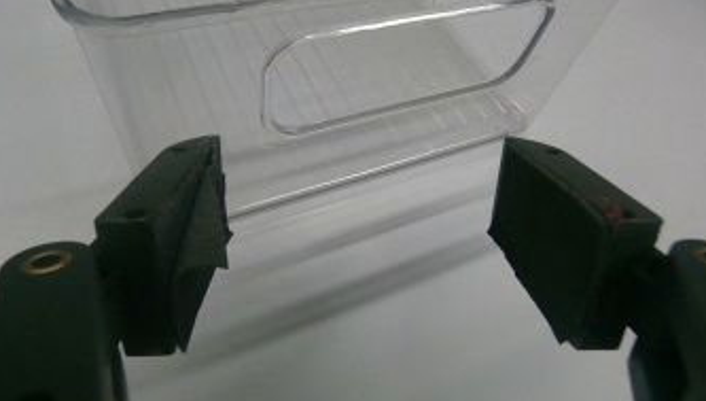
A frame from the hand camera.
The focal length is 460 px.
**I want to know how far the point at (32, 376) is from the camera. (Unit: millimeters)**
52 mm

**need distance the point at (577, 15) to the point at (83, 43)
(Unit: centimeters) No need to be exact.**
13 cm

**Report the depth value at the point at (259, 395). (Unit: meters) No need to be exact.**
0.12 m

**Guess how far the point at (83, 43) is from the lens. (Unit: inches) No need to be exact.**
3 in

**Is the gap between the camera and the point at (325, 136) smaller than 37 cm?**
yep

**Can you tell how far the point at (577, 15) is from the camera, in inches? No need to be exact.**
5 in

